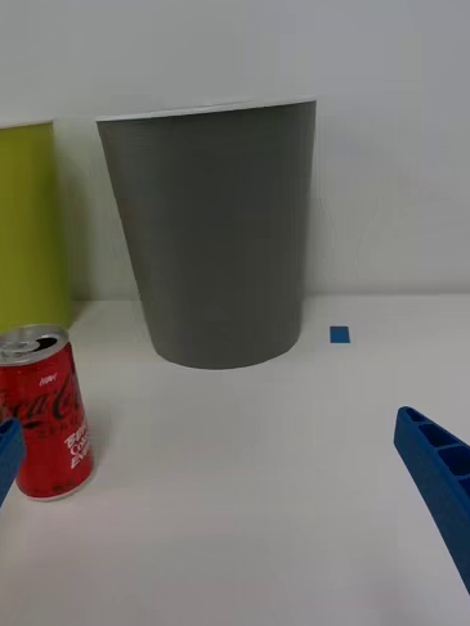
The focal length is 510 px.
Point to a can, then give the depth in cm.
<39, 413>, 30.2 centimetres
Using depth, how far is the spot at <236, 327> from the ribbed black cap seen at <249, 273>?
No ribbed black cap in view, so I can't say.
